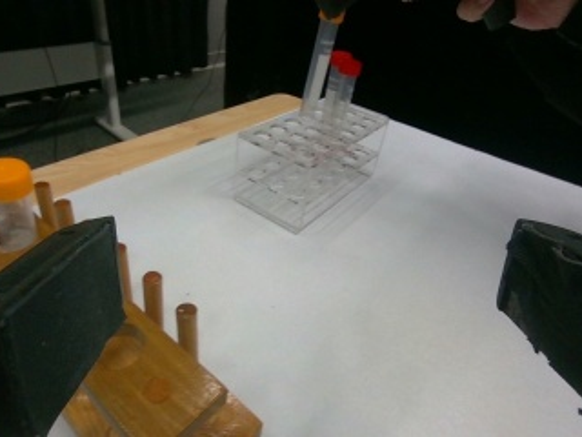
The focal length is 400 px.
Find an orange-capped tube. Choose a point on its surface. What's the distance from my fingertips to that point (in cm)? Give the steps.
Where the fingertips would meet: pixel (306, 245), depth: about 11.4 cm
Orange-capped tube: pixel (4, 173), depth: about 17.2 cm
Ahead = object depth - fingertip depth = 17.2 - 11.4 = 5.8 cm
Right of the fingertips: about -12.7 cm
Down from the fingertips: about -2.7 cm
Total distance = sqrt(ahead^2 + right^2 + down^2) = sqrt(5.8^2 + (-12.7)^2 + (-2.7)^2) = 14.2 cm
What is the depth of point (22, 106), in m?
1.942
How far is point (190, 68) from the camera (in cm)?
256.8
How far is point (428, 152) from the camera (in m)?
0.535
